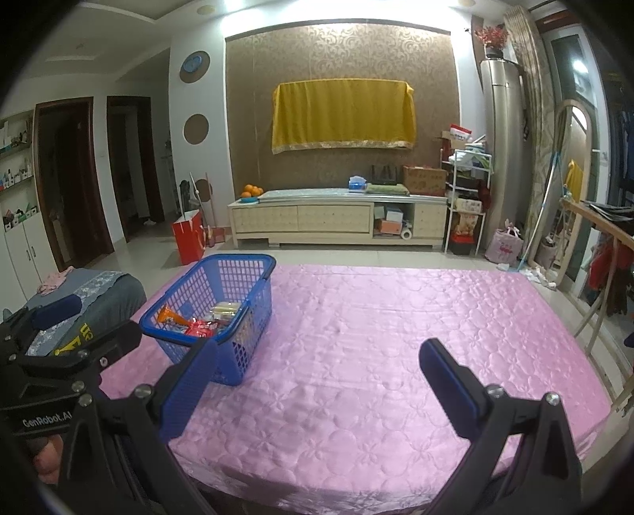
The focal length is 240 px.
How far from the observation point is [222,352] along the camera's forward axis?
304 millimetres

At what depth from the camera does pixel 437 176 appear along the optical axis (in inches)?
62.23

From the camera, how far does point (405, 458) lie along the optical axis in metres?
0.230

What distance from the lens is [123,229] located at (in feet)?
8.006

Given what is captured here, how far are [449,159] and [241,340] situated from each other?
180.8 centimetres

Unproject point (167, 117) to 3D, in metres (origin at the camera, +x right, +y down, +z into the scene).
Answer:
(-2.162, -2.181, 2.467)

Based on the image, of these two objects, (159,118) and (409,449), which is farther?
(159,118)

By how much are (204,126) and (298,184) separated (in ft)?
3.628

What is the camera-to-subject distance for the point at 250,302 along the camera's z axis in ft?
1.171

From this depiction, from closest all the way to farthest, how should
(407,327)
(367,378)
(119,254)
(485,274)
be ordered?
(367,378) → (407,327) → (485,274) → (119,254)

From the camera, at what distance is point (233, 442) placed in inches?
10.29

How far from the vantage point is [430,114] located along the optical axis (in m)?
1.570

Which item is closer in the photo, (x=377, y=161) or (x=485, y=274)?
(x=485, y=274)

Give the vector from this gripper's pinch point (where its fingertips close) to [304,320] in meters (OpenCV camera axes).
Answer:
(-0.028, 0.071, 0.373)

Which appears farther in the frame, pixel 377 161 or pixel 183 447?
pixel 377 161

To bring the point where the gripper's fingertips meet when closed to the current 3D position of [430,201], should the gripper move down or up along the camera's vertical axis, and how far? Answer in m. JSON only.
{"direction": "up", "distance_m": 0.543}

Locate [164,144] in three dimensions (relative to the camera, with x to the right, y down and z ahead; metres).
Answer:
(-2.243, -1.823, 2.678)

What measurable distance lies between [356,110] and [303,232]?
3.572ft

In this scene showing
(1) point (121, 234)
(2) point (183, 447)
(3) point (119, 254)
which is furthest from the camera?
(1) point (121, 234)

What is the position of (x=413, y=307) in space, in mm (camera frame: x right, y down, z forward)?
(217, 87, 518)

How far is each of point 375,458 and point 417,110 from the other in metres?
2.189

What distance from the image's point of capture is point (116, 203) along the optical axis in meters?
2.219

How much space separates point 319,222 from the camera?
180.9 cm

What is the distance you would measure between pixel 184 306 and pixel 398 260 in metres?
1.509

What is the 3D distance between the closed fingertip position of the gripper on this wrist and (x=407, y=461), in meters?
0.261

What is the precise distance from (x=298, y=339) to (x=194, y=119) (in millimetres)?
2362

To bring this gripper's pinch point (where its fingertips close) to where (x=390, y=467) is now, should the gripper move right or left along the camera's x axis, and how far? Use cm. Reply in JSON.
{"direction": "right", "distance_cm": 9.1}
